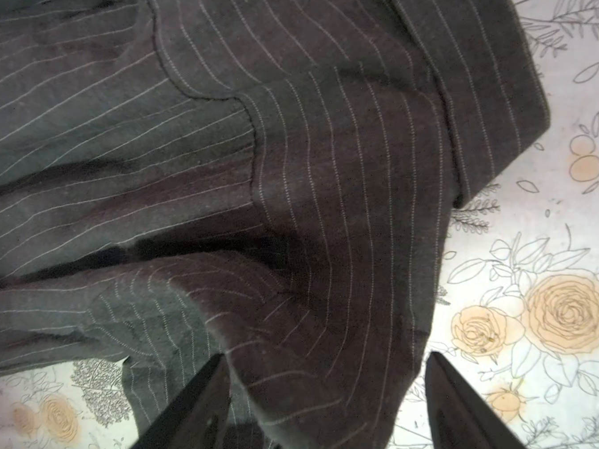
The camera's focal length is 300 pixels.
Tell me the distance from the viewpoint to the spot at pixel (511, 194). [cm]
13.5 cm.
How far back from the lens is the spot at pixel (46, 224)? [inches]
7.7 in.
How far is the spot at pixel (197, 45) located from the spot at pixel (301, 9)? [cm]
4.7 cm.
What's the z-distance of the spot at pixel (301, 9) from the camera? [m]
0.123 m.
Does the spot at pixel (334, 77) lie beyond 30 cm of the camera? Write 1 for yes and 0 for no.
0
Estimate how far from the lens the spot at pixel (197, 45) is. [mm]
126 mm.
